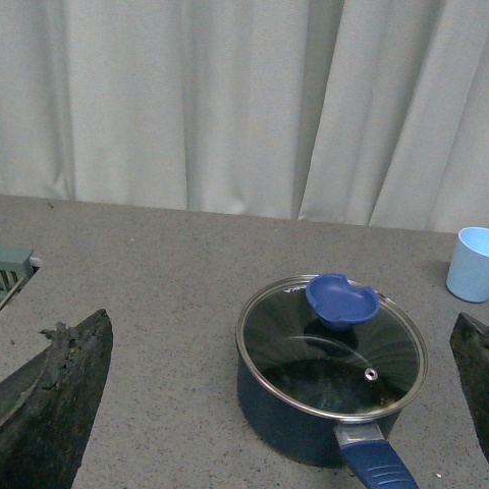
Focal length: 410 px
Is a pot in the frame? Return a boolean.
True
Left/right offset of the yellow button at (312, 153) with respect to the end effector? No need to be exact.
I can't see the yellow button here.
